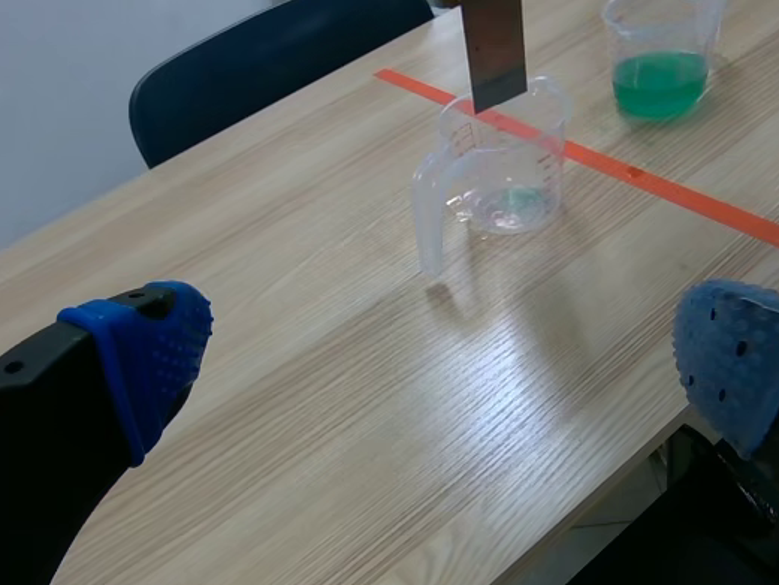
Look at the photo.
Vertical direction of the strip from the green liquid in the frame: down
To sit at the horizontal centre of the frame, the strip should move left.
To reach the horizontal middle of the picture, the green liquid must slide left.
